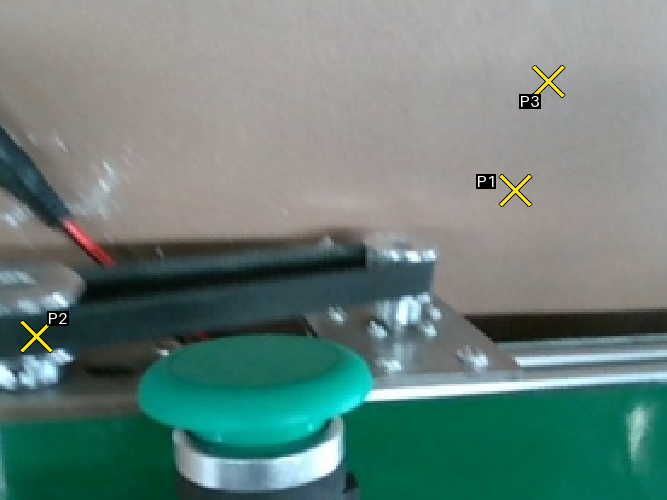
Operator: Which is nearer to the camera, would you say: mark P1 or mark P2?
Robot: Mark P2
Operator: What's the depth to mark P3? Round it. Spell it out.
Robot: Twenty-five centimetres
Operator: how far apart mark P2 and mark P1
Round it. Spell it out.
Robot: Sixteen centimetres
